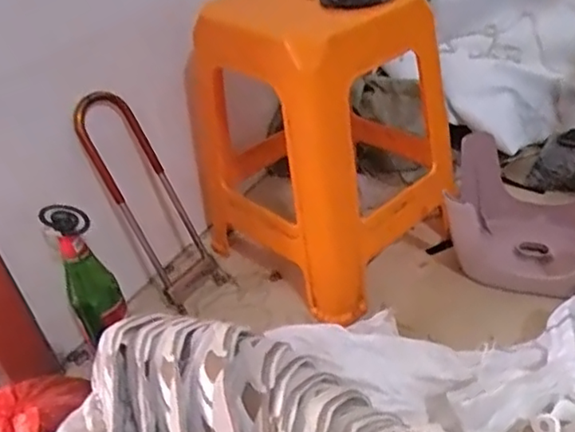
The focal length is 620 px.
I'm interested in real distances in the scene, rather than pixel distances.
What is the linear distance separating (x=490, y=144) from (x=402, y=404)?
0.56 metres

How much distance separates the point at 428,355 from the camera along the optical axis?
0.82 metres

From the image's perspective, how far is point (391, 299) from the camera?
3.302 ft

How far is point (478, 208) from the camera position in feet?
3.62

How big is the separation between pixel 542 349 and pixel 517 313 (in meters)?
0.14

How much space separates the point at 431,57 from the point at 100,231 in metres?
0.64

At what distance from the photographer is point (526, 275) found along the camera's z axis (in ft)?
3.50

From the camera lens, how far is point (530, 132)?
1309mm

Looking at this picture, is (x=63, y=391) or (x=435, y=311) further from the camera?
(x=435, y=311)

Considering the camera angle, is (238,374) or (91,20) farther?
(91,20)

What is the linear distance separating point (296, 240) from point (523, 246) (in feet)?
1.35

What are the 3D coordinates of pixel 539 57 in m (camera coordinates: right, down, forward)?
(0.556, -0.349, 1.318)

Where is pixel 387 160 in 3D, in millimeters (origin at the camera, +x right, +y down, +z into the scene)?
(201, -112, 1233)

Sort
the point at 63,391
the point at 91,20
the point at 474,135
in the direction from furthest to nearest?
the point at 474,135
the point at 63,391
the point at 91,20

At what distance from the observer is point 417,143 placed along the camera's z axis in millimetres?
1247

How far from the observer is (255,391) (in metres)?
0.64

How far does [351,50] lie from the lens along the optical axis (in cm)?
83.8

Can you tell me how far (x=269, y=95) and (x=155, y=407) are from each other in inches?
20.83

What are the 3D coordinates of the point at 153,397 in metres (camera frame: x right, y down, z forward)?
(-0.143, 0.195, 0.688)

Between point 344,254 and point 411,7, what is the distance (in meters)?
0.39

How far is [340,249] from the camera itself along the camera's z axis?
992 mm

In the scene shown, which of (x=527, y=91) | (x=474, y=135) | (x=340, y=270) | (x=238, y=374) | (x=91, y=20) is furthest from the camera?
(x=527, y=91)

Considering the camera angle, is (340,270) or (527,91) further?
(527,91)
